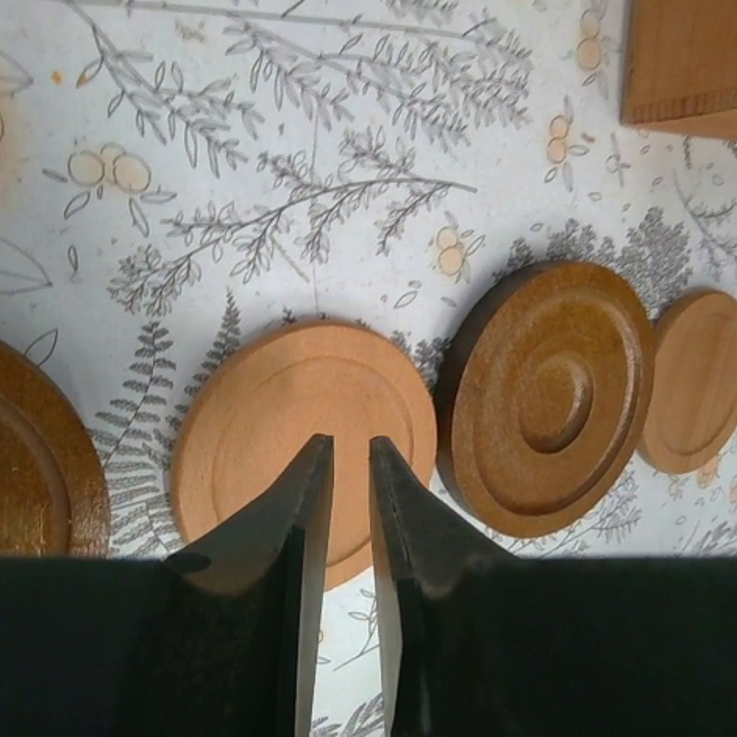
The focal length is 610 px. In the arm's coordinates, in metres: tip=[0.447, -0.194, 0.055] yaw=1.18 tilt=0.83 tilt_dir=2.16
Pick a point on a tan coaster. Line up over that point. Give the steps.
Tan coaster: at (330, 378)
Where the gripper would land: (283, 410)
Error right in the image: about 0.015 m
Error up in the image: about 0.007 m
Image right, in the arm's axes = (cos(yaw), sin(yaw)) = (cos(1.18), sin(1.18)) = (0.381, 0.925)
Image up, in the arm's axes = (-sin(yaw), cos(yaw)) = (-0.925, 0.381)
Move = error right * image right + error up * image up = 0.015 * (0.381, 0.925) + 0.007 * (-0.925, 0.381) = (-0.001, 0.017) m
New position = tip + move = (0.447, -0.194) + (-0.001, 0.017) = (0.446, -0.177) m
Length of the move = sqrt((-0.001)^2 + 0.017^2) = 0.017 m
Lined up to begin with (within 0.02 m)? 0.017 < 0.02, so yes
